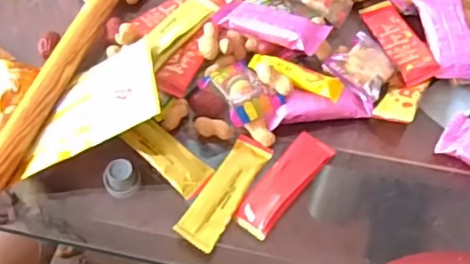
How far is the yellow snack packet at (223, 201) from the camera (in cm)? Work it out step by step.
Edges: (256, 142), (189, 242)
True size: about 9.5 cm
Size in pixels = sqrt((256 - 189)^2 + (242 - 142)^2) = 120 px
Focal length: about 560 px
Distance = focal length * true size / size in pixels = 560 * 9.5 / 120 = 44.3 cm
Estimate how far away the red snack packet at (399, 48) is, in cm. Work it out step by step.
Edges: (375, 4), (426, 80)
True size: about 8.6 cm
Size in pixels = sqrt((426 - 375)^2 + (80 - 4)^2) = 92 px
Distance = focal length * true size / size in pixels = 560 * 8.6 / 92 = 52.3 cm
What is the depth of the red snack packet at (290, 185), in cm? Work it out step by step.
Edges: (319, 140), (245, 229)
True size: about 9.4 cm
Size in pixels = sqrt((319 - 245)^2 + (229 - 140)^2) = 116 px
Distance = focal length * true size / size in pixels = 560 * 9.4 / 116 = 45.4 cm
